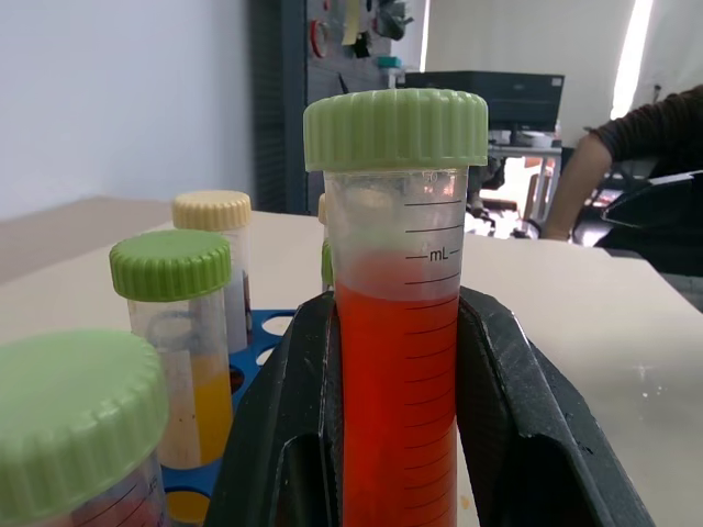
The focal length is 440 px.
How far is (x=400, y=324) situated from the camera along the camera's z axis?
0.252 feet

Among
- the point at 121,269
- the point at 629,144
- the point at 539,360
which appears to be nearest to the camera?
the point at 539,360

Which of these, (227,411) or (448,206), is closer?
(448,206)

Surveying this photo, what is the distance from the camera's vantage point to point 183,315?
128 mm

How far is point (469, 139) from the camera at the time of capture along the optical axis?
0.073 m

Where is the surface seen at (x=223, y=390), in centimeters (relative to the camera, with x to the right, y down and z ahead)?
(-4.4, 4.3, 15.0)

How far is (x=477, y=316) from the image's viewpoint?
0.079 metres

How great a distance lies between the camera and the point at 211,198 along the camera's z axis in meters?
0.194

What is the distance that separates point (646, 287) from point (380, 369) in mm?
466

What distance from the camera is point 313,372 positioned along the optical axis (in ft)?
0.215

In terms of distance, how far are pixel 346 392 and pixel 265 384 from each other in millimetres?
23

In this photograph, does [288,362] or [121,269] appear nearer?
[288,362]

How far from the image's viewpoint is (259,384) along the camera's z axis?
0.067 m

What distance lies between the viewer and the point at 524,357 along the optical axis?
0.222 ft

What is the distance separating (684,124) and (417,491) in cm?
112.3

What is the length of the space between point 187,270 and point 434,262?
7.7 centimetres

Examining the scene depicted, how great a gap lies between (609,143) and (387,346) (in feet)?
3.577

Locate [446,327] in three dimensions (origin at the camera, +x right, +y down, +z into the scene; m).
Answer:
(0.017, 0.011, 0.079)

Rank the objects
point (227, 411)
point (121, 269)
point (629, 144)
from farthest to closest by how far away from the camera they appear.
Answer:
point (629, 144), point (227, 411), point (121, 269)

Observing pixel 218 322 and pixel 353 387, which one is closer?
pixel 353 387

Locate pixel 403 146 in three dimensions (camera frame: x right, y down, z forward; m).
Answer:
(0.008, -0.019, 0.069)

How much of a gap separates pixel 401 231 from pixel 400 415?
34mm

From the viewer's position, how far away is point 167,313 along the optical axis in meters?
0.126
